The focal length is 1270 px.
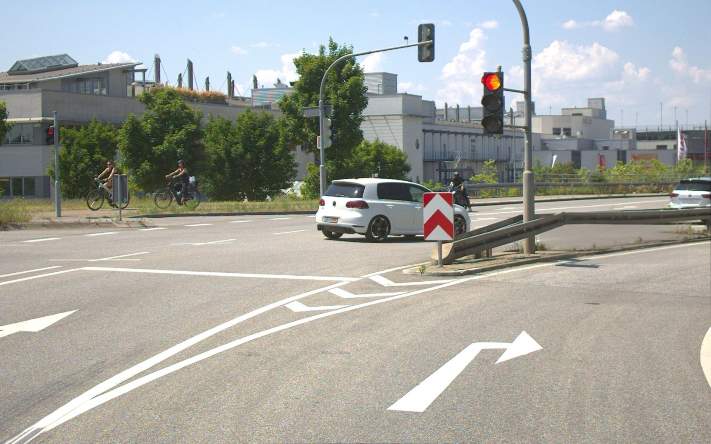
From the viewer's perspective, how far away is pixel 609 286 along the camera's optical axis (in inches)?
742

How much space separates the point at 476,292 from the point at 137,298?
182 inches

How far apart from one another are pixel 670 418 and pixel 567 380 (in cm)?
148

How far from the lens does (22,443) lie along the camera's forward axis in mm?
7053

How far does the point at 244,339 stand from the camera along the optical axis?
11.8m

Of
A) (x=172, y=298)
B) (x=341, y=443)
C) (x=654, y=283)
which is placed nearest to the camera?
(x=341, y=443)

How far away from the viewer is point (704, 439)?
7.83 metres

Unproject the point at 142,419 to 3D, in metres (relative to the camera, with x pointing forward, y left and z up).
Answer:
(7.93, 1.32, -1.25)

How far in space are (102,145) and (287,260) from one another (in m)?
52.5

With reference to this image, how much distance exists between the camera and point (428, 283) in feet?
60.1

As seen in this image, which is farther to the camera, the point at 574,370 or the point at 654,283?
the point at 654,283

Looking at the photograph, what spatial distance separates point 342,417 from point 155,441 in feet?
4.57

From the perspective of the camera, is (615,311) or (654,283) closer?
(615,311)

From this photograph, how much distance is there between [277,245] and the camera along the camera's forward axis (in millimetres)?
26032

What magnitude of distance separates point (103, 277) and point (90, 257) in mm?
3711

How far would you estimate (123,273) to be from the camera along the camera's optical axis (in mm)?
18543

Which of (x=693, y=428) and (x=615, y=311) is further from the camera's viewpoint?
(x=615, y=311)

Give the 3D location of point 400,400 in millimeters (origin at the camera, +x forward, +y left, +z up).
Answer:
(8890, -330, -1275)

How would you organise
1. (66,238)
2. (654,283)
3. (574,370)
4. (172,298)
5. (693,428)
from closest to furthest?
(693,428)
(574,370)
(172,298)
(654,283)
(66,238)

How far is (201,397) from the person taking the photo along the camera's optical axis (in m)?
8.75

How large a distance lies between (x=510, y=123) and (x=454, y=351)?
12.0m

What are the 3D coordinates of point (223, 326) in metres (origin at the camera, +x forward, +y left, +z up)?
(12.69, 1.30, -1.08)

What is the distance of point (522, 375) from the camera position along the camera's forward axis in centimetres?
1023
